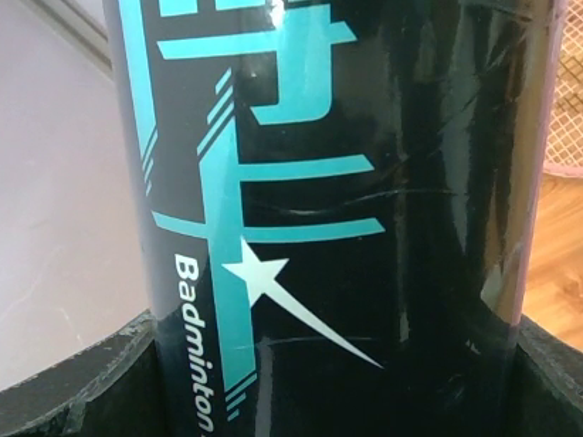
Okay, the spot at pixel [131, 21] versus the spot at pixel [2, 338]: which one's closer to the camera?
the spot at pixel [131, 21]
